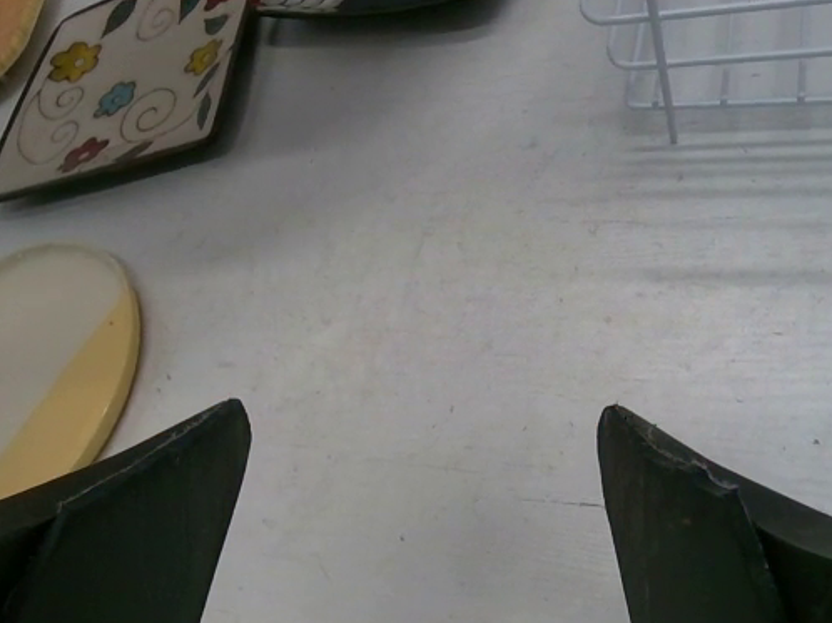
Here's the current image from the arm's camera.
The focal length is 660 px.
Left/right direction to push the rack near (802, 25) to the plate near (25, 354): left.
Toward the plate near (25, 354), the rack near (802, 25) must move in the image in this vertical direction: down.
